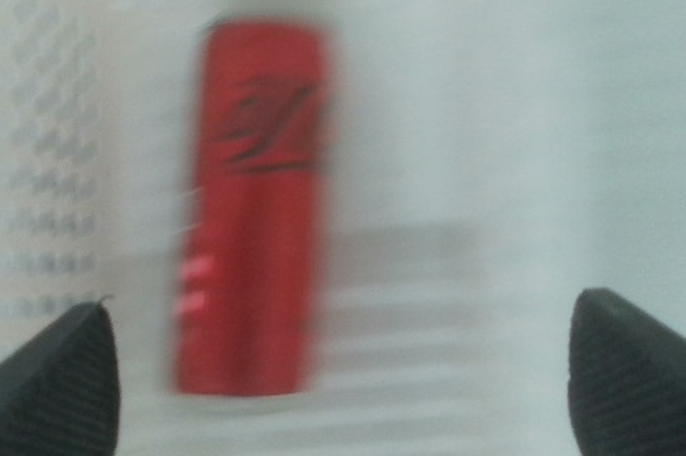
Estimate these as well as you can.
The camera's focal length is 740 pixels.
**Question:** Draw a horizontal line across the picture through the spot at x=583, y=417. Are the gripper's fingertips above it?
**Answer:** yes

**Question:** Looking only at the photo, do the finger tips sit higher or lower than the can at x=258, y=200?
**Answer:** lower

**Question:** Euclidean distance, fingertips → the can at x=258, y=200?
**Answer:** 129 millimeters

